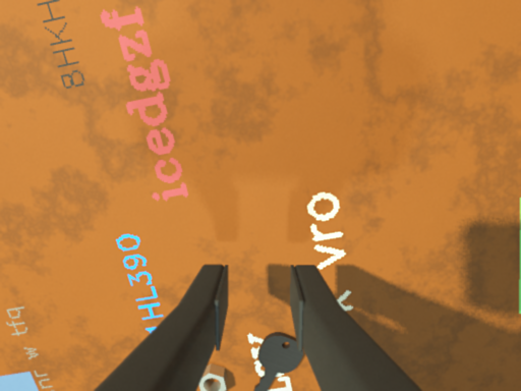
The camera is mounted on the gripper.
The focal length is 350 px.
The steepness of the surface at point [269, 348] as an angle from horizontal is 1°.
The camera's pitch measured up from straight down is 16°.
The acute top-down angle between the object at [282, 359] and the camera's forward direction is 22°.
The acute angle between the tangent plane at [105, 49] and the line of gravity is 90°.
